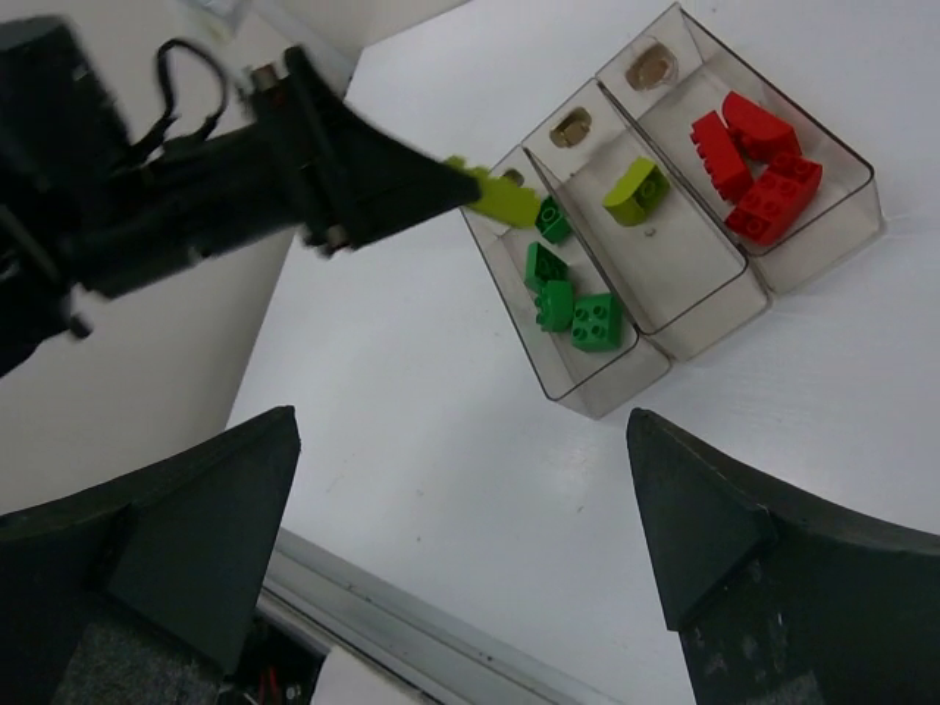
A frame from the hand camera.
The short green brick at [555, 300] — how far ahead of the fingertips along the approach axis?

approx. 9.6 in

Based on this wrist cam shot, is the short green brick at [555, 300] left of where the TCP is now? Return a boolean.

false

